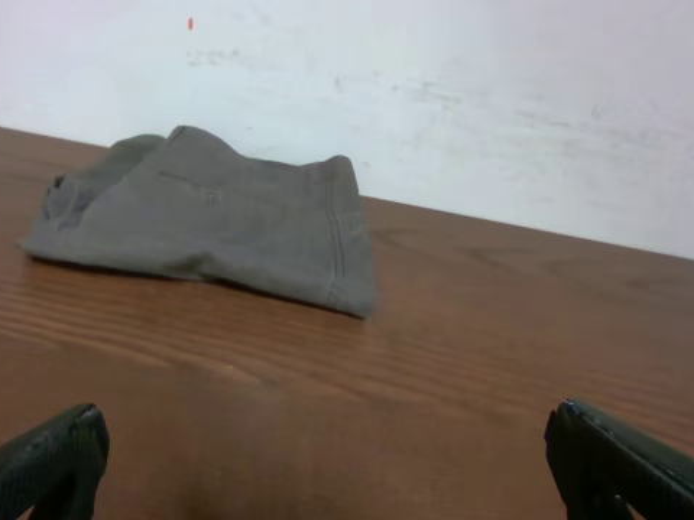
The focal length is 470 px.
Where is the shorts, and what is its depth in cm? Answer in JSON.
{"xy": [217, 217], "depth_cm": 45.3}
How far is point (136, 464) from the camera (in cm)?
25.1
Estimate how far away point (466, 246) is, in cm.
53.7
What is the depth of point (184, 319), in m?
0.352
